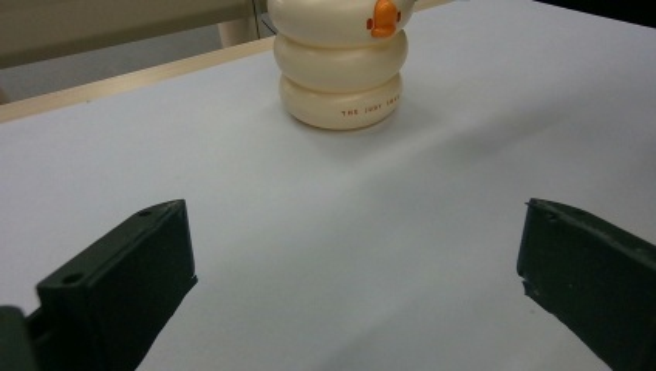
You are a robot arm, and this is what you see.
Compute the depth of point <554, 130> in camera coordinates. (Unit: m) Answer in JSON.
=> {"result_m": 0.269}
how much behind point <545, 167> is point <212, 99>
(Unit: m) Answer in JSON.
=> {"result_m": 0.075}
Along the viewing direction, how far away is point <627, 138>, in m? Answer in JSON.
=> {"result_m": 0.260}
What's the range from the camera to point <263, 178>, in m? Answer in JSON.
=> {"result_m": 0.232}
